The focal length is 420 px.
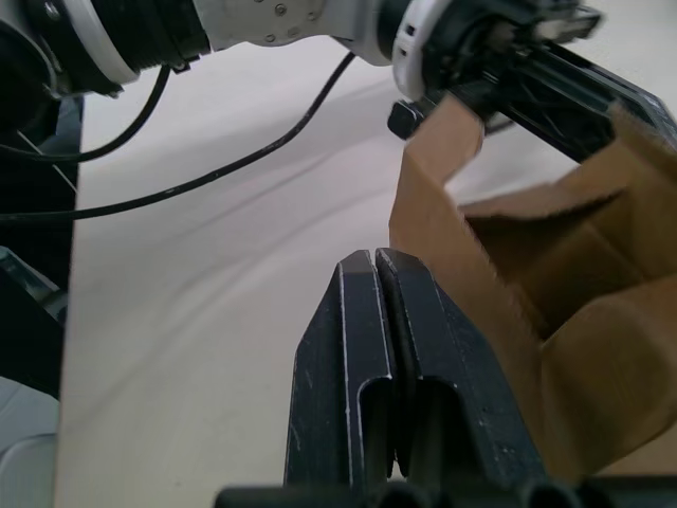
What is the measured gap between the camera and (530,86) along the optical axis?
15.0 centimetres

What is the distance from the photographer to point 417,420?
61mm

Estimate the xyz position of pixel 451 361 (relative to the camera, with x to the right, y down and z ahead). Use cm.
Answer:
(1.7, 1.7, 6.1)

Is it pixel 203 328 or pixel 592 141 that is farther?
pixel 203 328

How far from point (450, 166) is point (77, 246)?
10.75 inches

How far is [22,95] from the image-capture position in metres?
0.173

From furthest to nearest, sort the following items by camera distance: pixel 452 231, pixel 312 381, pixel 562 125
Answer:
pixel 562 125 → pixel 452 231 → pixel 312 381

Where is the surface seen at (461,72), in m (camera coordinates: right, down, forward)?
(0.050, -0.070, 0.161)

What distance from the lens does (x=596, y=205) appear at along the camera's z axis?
126mm

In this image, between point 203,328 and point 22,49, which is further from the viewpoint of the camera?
point 203,328

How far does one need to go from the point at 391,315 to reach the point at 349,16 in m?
0.171

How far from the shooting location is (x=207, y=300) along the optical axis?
0.779 ft

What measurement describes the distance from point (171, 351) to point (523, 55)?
21.3 centimetres

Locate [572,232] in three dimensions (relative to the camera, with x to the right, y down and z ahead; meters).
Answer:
(0.077, -0.006, 0.132)

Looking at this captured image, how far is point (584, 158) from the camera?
0.466 feet

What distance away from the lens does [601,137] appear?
0.136 meters

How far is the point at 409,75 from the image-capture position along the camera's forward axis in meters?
0.170

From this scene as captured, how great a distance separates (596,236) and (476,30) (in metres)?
0.086

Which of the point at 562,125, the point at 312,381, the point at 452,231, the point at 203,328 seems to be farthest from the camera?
the point at 203,328

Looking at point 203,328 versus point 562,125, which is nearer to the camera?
point 562,125

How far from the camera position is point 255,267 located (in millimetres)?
247

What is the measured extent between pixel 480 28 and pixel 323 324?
138 millimetres
